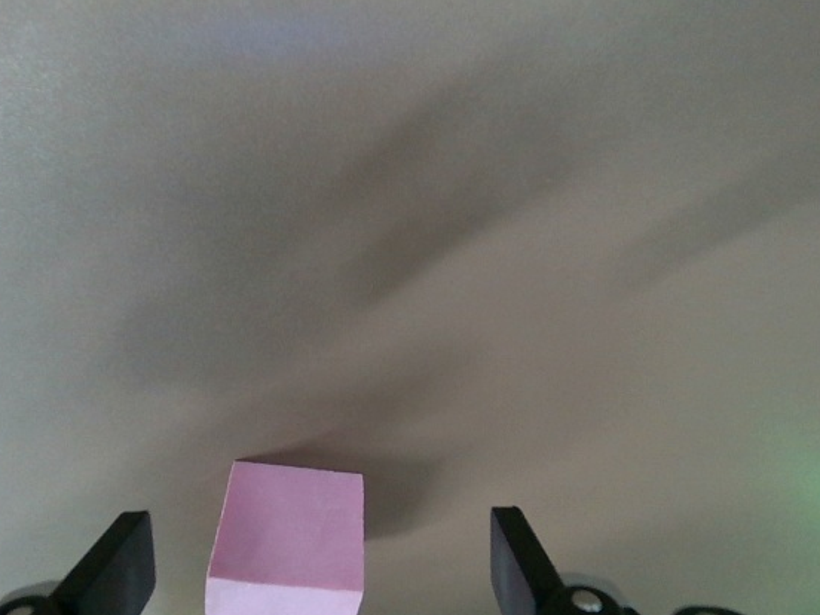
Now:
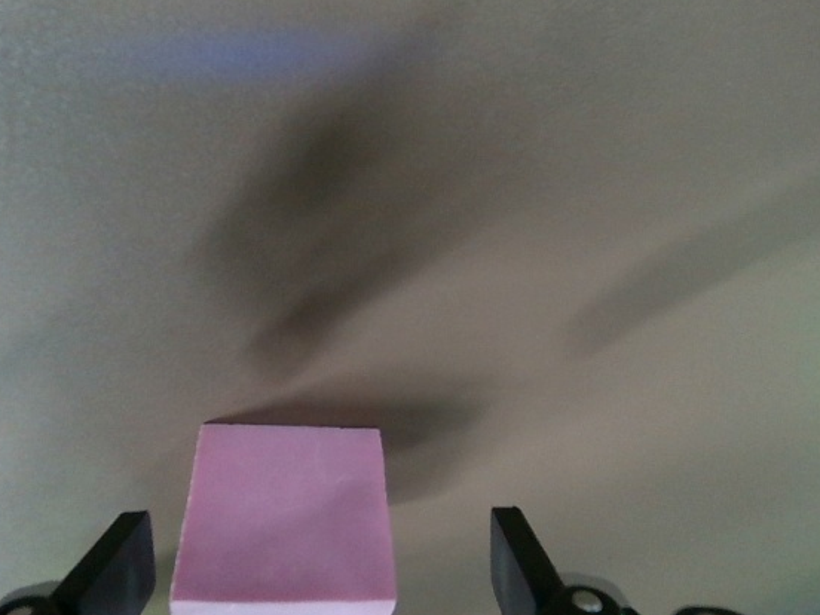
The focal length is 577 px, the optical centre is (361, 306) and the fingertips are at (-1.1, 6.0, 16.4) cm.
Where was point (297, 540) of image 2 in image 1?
[296, 545]
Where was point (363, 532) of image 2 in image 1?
[344, 543]
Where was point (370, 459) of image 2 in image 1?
[354, 495]
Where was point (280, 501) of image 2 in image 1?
[286, 518]
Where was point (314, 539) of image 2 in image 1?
[308, 546]
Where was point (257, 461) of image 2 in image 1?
[272, 489]
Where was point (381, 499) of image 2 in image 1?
[359, 523]
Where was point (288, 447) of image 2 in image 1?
[296, 481]
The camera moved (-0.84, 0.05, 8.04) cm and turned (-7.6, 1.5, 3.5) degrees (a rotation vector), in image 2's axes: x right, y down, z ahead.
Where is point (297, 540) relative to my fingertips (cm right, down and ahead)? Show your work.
Match in image 1: (296, 545)
Lens distortion: small
With the camera's turn undone = (296, 545) rotated by (7.6, -1.5, -3.5) degrees = (296, 464)
Parallax in y = 464 − 540 = -76 px
Pixels from centre = 464 − 306 = 158 px
Depth = (focal length × move down − pixels from centre × move ahead) / parallax = (577 × 0.05 − 158 × 8.04) / (-76) = (28.85 − 1270.32) / (-76) = -1241.47 / (-76) = 16.3 cm
Right of the camera = (x − centre x) × depth / focal length = (297 − 361) × 16.3 / 577 = -1.8 cm
Down from the camera = (y − centre y) × depth / focal length = (540 − 306) × 16.3 / 577 = 6.6 cm
Offset = (right, down, depth) − fingertips = (-1.8, 6.6, 16.3) − (-1.1, 6.0, 16.4) = (-0.7, 0.6, -0.1) cm
Is that point where the fingertips would close? yes
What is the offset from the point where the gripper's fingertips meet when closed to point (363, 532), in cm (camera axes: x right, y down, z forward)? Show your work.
Match in image 1: (344, 543)
Lens distortion: small
With the camera's turn undone = (344, 543) rotated by (7.6, -1.5, -3.5) degrees = (342, 459)
Parallax in y = 459 − 532 = -73 px
Pixels from centre = 459 − 306 = 153 px
Depth = (focal length × move down − pixels from centre × move ahead) / parallax = (577 × 0.05 − 153 × 8.04) / (-73) = (28.85 − 1230.12) / (-73) = -1201.27 / (-73) = 16.5 cm
Right of the camera = (x − centre x) × depth / focal length = (363 − 361) × 16.5 / 577 = 0.1 cm
Down from the camera = (y − centre y) × depth / focal length = (532 − 306) × 16.5 / 577 = 6.5 cm
Offset = (right, down, depth) − fingertips = (0.1, 6.5, 16.5) − (-1.1, 6.0, 16.4) = (1.2, 0.5, 0.1) cm
Is that point where the fingertips would close? yes
